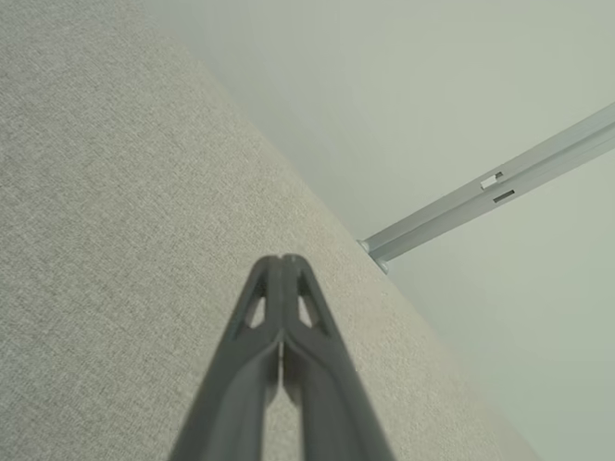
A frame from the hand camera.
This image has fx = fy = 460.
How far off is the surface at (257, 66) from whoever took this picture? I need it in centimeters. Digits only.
67.4
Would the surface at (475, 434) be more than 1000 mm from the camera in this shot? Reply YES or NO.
NO
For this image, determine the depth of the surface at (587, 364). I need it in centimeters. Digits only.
90.4
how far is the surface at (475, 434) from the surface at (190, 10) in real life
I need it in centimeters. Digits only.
66.0
